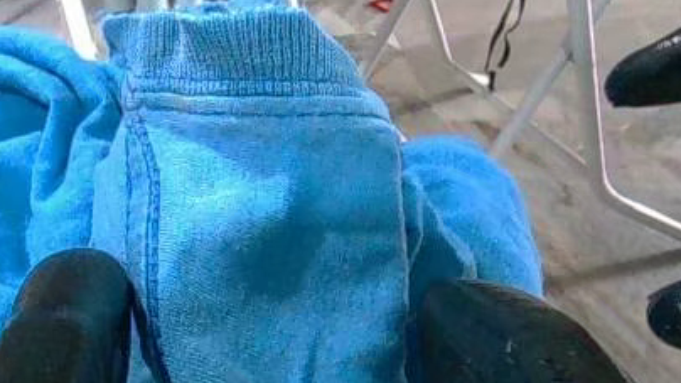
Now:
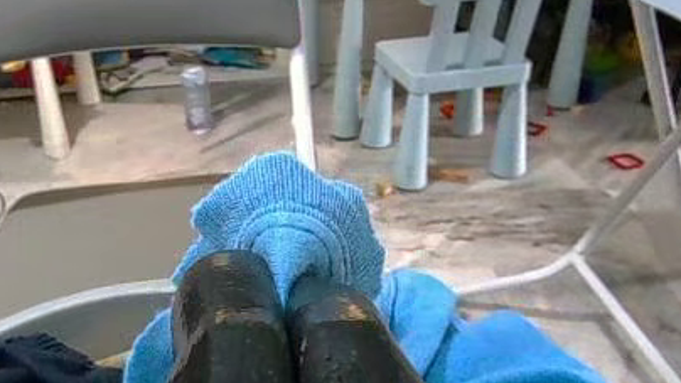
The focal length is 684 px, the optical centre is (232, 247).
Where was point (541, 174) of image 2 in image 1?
hidden
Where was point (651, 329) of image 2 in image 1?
hidden
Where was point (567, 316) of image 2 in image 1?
hidden
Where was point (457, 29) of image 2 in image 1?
out of view
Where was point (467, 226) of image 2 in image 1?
hidden
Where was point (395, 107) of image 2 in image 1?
out of view
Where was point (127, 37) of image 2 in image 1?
out of view
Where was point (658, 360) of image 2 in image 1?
hidden
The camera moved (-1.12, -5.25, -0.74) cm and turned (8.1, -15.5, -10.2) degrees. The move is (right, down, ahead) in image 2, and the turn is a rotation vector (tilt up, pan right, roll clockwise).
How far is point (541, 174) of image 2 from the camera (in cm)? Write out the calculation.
In image 1: hidden, so can't triangulate
Estimated depth ≈ 150.7 cm
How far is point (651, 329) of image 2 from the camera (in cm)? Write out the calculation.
In image 1: hidden, so can't triangulate
Estimated depth ≈ 109.2 cm
